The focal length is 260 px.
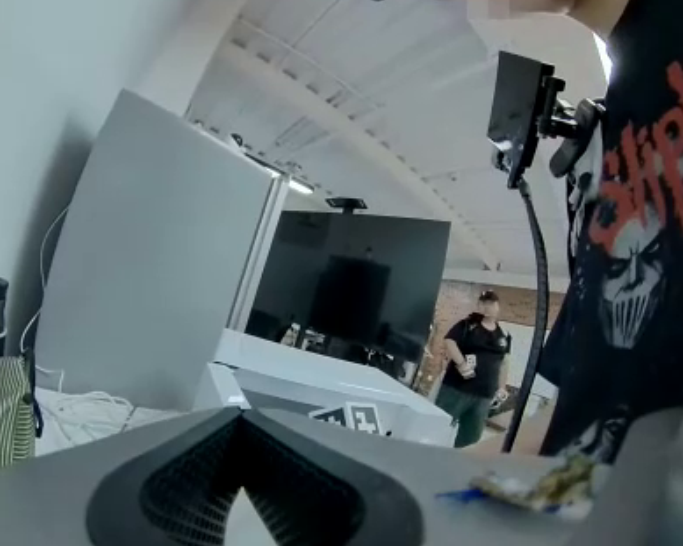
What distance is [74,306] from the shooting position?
1.291ft

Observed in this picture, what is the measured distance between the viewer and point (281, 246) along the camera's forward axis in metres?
1.758

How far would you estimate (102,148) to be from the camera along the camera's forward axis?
16.01 inches

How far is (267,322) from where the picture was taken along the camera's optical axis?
91.10 inches

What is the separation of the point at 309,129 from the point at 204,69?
1.916 m

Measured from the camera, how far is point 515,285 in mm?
4706

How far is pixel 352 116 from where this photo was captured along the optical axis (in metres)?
2.570

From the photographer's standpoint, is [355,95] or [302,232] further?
[355,95]

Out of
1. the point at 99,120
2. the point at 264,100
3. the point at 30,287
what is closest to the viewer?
the point at 30,287

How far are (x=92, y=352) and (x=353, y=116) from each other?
2.898m

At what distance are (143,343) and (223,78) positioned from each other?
2881mm

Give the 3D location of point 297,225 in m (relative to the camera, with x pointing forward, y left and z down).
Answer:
(1.747, 0.286, -0.321)

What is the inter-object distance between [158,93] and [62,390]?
136.0 centimetres

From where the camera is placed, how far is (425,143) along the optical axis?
8.914ft

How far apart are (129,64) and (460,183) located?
3.489 metres

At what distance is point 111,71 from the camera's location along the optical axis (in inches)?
19.51

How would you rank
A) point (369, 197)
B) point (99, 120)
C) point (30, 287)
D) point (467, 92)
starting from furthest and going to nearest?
point (369, 197) > point (467, 92) > point (99, 120) > point (30, 287)

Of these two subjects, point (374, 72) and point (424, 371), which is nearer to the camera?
point (374, 72)

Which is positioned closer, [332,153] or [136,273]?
[136,273]

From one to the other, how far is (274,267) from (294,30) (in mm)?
1841

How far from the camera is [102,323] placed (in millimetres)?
446

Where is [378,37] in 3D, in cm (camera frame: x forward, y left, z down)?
(158.6, -36.3, -167.6)

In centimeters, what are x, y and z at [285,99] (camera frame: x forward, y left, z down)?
(220.9, 45.5, -165.6)
